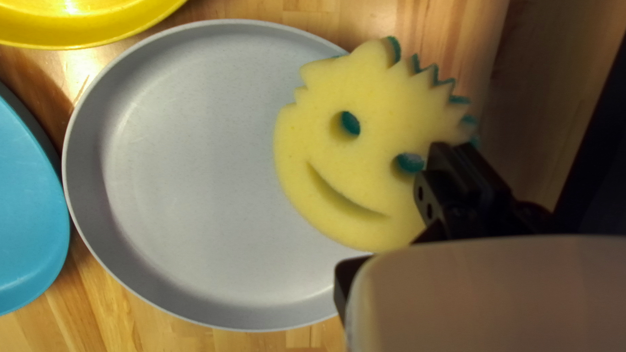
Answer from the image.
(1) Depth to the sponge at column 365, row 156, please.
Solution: 0.159 m
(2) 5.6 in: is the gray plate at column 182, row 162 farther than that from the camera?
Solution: yes
